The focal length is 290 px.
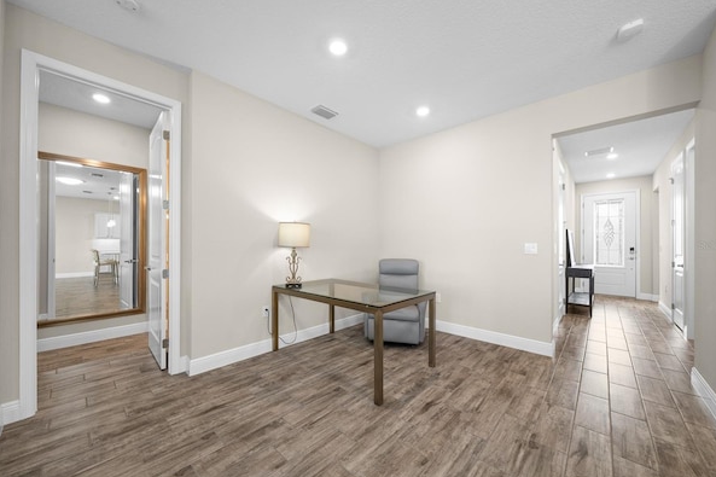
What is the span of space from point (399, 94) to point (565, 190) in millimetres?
4020

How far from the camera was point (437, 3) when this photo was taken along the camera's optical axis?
1.90 m

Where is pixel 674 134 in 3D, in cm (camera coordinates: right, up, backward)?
(438, 143, -406)

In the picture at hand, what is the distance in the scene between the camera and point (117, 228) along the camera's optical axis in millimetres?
4165

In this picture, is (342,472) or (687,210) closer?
(342,472)

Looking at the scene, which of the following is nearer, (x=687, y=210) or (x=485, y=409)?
(x=485, y=409)

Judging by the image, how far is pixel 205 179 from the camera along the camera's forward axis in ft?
8.88

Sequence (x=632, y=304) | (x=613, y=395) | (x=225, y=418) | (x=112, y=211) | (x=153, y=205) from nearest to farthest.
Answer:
(x=225, y=418), (x=613, y=395), (x=153, y=205), (x=112, y=211), (x=632, y=304)

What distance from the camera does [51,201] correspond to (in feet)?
11.1

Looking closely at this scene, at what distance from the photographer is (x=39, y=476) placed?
144 centimetres

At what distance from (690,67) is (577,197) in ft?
17.6

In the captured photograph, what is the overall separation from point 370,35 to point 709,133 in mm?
2617

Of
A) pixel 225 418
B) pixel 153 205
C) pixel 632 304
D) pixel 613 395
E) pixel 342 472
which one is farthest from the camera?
pixel 632 304

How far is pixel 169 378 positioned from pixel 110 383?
47 cm

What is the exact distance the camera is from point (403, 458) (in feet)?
5.26

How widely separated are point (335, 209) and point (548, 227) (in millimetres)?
2559

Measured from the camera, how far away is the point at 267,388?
238cm

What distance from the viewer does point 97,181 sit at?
3.88 m

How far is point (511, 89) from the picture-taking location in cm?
297

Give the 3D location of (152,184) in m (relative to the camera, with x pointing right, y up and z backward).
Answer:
(-2.22, 0.58, -3.07)

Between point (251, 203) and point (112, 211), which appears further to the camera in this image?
point (112, 211)

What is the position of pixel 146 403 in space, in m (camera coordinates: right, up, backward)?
(-1.61, -1.26, -2.12)

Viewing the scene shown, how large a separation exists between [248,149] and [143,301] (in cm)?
267
